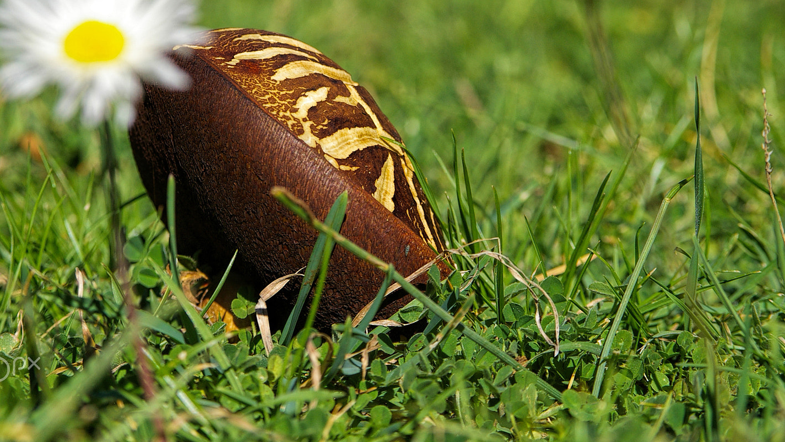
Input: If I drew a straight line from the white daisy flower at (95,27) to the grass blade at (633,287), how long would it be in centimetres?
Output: 8.4
